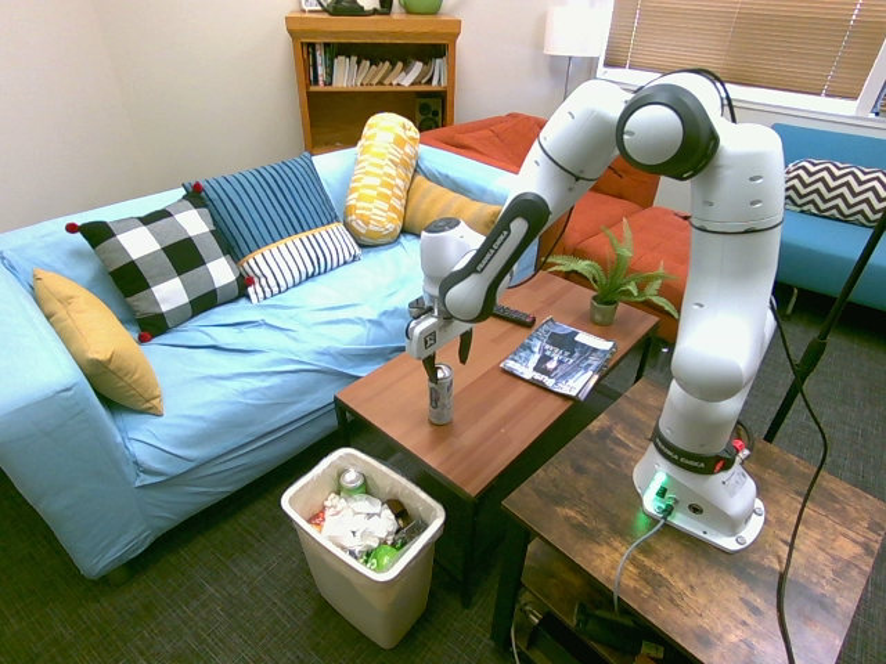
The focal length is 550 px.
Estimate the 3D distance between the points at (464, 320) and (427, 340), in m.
0.160
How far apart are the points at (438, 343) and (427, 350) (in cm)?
3.0
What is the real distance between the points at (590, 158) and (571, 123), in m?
0.054
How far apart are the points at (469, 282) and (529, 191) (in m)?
0.171
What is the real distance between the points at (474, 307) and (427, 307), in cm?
18.2
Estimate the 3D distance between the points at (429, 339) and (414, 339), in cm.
3.5
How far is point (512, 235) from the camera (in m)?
0.824
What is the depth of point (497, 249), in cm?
84.1
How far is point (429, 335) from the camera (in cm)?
106.3
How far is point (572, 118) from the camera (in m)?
0.743
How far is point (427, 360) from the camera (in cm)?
111.7
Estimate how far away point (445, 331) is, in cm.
108.8
